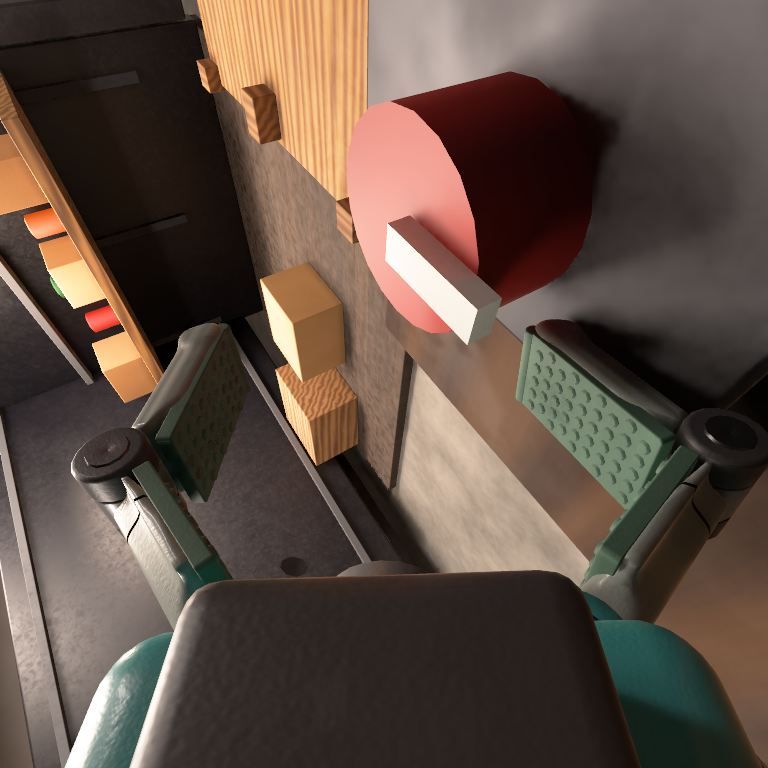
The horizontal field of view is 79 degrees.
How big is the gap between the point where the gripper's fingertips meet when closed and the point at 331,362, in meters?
2.662

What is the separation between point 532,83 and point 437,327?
55 millimetres

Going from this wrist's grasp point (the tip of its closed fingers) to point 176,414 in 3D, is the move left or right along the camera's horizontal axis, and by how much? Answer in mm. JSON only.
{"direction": "left", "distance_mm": 50}

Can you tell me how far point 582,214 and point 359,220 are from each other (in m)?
0.056

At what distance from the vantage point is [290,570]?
0.129 feet

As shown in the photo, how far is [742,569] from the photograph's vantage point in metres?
0.122

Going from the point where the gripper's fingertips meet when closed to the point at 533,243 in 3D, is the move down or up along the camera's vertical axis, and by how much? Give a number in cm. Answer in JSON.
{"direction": "up", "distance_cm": 1.9}

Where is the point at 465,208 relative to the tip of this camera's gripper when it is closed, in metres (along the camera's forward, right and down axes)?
(-0.049, 0.012, -0.023)

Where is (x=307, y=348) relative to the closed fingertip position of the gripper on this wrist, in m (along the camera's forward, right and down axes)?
(2.424, -0.423, -0.185)

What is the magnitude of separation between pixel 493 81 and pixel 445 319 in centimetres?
5.1

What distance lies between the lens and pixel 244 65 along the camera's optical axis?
69.68 inches

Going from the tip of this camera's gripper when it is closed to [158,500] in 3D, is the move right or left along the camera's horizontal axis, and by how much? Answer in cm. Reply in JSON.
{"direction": "left", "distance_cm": 4.5}

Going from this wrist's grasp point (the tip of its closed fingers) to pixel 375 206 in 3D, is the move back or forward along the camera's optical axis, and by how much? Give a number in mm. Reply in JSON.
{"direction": "back", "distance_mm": 21}

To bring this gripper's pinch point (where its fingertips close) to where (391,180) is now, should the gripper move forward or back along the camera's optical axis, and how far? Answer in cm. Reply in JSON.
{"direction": "back", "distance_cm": 3.2}

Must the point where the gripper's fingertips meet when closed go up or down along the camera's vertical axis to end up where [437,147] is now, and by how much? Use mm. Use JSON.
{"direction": "up", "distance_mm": 34}

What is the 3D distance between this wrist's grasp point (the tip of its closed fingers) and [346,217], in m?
1.402

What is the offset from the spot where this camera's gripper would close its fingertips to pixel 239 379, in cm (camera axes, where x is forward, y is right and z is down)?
(0.0, -4.6, 0.9)

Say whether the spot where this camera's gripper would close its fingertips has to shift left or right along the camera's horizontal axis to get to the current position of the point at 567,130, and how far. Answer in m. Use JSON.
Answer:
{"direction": "right", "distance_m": 0.033}

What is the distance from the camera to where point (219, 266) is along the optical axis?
146.30 inches

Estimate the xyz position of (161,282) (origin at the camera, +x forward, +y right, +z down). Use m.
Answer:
(3.532, -1.684, -0.768)
